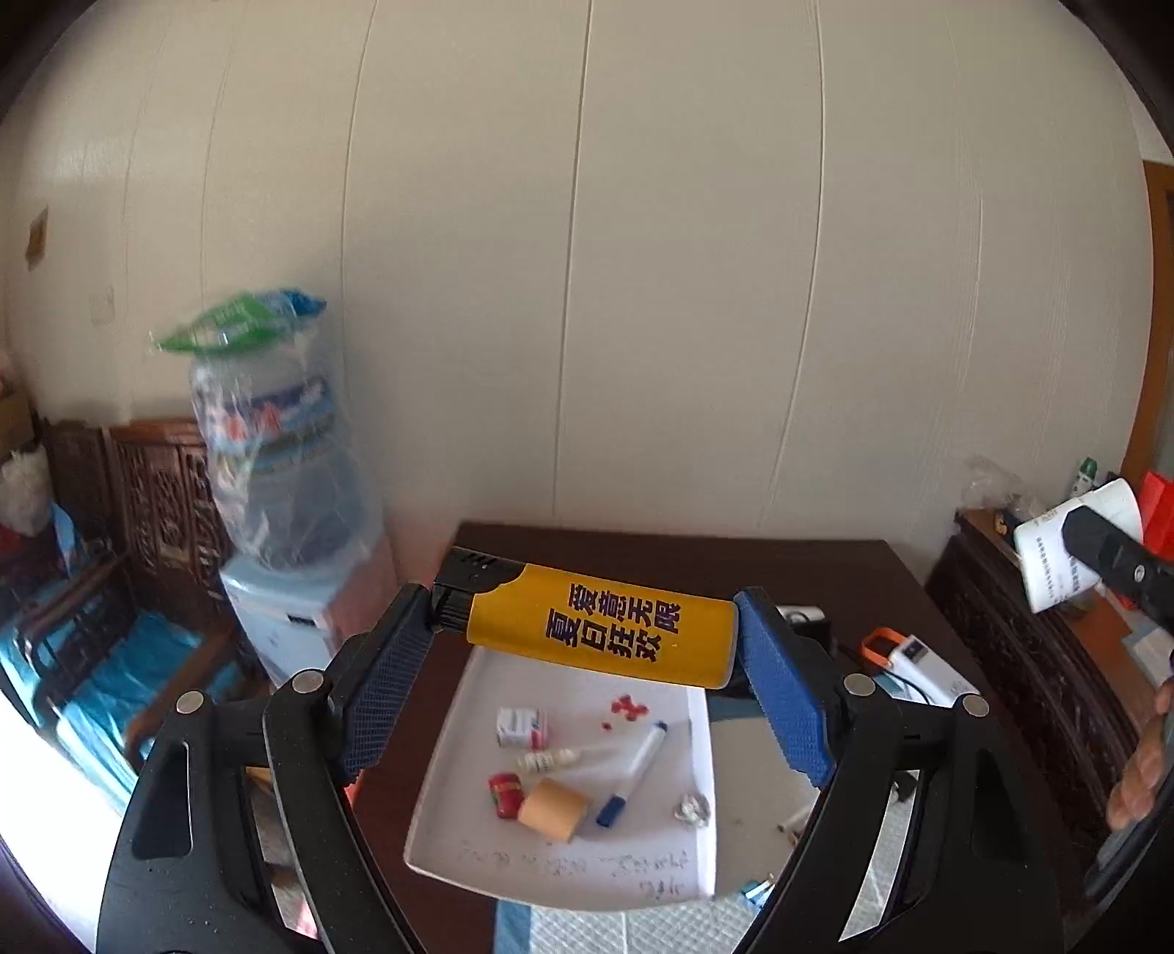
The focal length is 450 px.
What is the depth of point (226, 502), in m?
0.526
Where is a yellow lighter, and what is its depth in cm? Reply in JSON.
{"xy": [564, 617], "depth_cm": 10.3}
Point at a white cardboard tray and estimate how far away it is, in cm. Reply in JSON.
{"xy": [637, 862], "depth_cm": 28.5}
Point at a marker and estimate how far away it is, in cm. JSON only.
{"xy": [650, 746], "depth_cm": 39.3}
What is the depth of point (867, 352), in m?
0.652
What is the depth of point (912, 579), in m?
0.661
